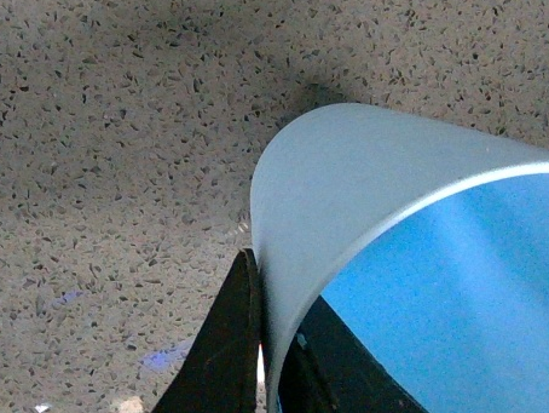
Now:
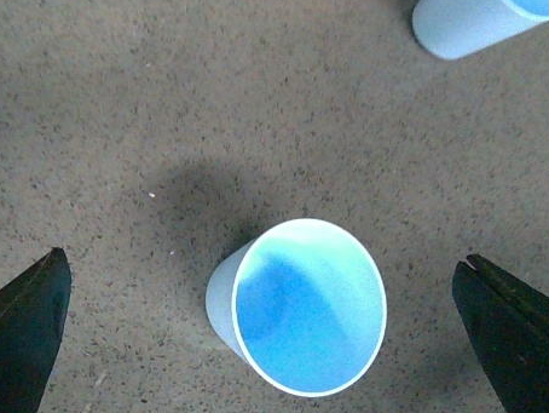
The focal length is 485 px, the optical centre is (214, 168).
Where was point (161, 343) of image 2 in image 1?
[148, 261]
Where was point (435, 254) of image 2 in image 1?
out of view
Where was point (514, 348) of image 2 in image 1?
on the gripper
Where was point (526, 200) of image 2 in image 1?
out of view
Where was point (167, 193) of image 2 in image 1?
out of view
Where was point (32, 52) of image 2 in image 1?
out of view
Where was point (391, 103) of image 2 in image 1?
out of view
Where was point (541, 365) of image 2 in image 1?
on the gripper
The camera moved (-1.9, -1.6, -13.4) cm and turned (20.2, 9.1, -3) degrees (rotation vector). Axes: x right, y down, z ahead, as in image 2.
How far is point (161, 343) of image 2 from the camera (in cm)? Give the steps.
In image 1: (148, 261)
Lens distortion: small
Corrected for the turn = (148, 261) rotated by (-20.2, -9.1, 3) degrees = (39, 462)
Disparity in x = 39 - 161 = -122 px
Pixels from centre = 39 - 214 = -175 px
Depth = (focal length * move right - pixels from centre * move ahead) / disparity = (485 * (-1.9) - (-175) * (-13.4)) / (-122) = (-921.5 - 2345) / (-122) = -3266.5 / (-122) = 26.8 cm
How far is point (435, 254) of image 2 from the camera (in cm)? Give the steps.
In image 1: out of view, so can't triangulate
Depth: about 33.4 cm
